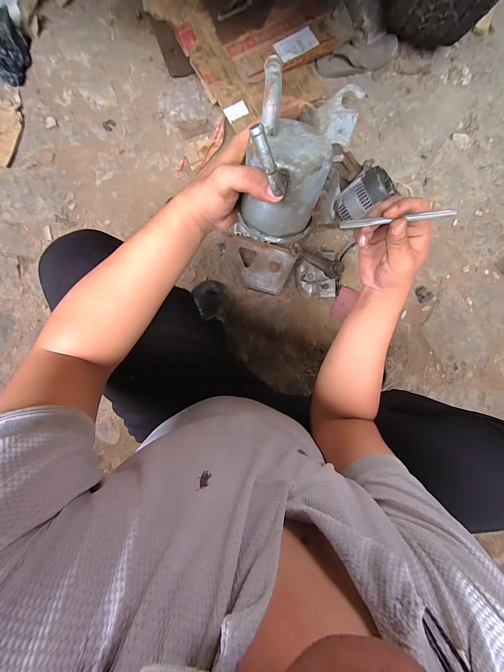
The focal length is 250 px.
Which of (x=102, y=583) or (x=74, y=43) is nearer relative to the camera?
(x=102, y=583)

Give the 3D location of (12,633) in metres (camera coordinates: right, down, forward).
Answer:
(-0.112, 0.139, 0.116)

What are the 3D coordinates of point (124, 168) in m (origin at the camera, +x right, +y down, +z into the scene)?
(-0.397, -0.524, 0.780)

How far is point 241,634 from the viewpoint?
120 mm

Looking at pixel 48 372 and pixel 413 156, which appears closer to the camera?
pixel 48 372

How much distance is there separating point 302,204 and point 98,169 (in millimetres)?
829

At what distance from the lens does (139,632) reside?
0.130m

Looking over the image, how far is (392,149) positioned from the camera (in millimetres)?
811

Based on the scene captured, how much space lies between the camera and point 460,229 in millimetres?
834

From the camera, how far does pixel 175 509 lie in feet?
0.628

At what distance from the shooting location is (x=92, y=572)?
14.4cm

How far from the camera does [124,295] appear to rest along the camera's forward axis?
0.288 meters

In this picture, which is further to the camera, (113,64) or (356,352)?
(113,64)

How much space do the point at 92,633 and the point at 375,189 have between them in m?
0.856

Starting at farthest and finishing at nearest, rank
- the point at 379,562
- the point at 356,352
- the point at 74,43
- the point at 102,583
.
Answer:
1. the point at 74,43
2. the point at 356,352
3. the point at 379,562
4. the point at 102,583

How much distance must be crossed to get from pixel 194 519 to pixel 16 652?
10.0 centimetres

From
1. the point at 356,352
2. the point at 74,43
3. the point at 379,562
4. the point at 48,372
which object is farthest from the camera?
the point at 74,43

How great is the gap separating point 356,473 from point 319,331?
540 mm

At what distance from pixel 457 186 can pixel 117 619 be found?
1.187 metres

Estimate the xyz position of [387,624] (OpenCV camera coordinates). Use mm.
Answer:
(87, 185, 160)

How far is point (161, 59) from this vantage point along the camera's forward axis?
0.758m

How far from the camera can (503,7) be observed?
0.767 m

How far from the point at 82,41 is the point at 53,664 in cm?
126.1
